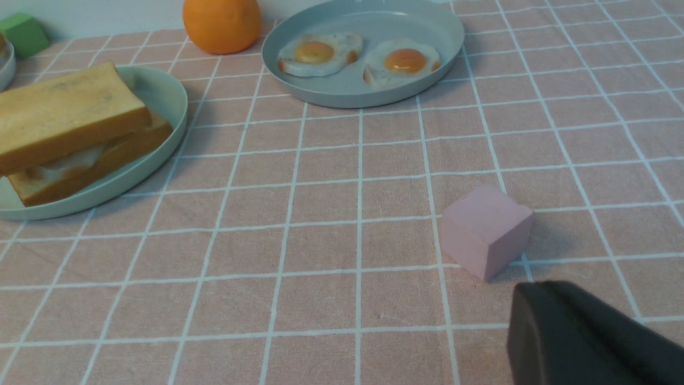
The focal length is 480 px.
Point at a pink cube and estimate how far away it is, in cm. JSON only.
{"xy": [483, 229], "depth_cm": 25.1}
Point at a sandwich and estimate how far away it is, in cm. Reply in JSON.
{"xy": [69, 117], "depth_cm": 35.4}
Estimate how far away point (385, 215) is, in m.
0.31
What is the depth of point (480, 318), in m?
0.26
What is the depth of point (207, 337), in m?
0.27
